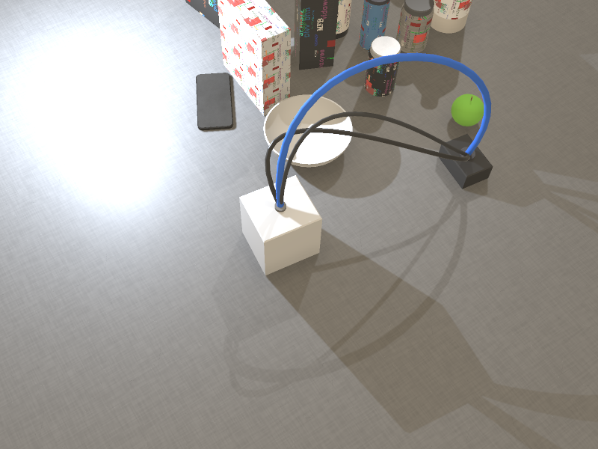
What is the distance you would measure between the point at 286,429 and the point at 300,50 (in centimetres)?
76.8

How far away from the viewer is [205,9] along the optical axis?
5.138ft

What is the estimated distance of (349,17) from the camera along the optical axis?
1540 mm

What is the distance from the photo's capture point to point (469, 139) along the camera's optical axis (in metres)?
1.37

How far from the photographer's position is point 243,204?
1189 mm

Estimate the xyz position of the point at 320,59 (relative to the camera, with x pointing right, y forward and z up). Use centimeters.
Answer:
(4.5, 149.5, 34.8)

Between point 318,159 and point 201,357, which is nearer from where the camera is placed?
point 201,357

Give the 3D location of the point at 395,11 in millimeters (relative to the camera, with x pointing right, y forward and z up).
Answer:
(219, 1613, 485)

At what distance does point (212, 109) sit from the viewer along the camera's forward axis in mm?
1438

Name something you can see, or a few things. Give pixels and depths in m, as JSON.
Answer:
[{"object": "jar", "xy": [415, 25], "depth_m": 1.467}]

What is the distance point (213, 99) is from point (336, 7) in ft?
1.01

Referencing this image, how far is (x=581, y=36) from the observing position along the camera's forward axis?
1583 mm

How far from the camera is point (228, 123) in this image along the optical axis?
1.42 meters

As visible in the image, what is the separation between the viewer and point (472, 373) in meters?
1.16

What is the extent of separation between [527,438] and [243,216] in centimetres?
58.6

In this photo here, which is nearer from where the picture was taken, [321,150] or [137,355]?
[137,355]

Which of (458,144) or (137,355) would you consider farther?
(458,144)

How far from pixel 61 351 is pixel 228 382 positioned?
282 millimetres
